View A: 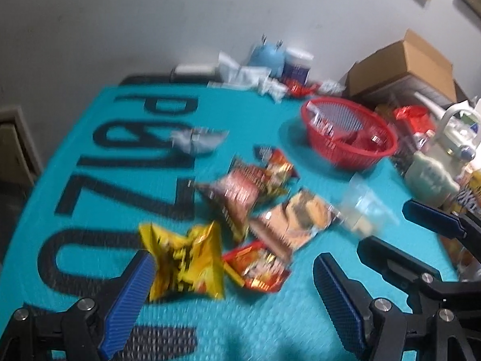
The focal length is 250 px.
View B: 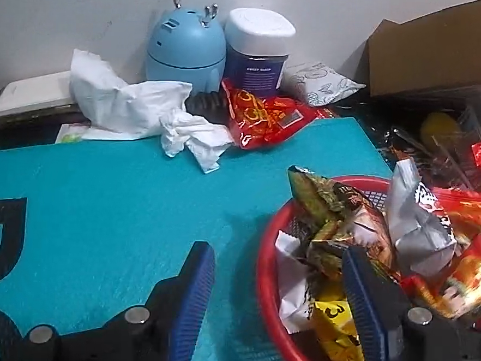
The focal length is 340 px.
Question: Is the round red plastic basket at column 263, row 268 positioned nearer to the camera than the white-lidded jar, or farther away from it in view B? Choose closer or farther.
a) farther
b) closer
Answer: b) closer

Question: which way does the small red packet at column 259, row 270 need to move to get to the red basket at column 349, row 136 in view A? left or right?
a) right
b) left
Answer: a) right

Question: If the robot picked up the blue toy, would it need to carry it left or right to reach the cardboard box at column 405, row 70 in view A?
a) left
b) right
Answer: b) right

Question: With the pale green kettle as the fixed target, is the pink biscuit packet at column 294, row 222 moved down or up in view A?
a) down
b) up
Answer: b) up

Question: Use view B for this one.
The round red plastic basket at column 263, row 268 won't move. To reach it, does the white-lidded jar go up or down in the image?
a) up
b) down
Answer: b) down

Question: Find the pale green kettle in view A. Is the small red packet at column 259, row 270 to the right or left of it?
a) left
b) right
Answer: a) left

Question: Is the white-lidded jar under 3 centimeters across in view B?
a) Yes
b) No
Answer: b) No

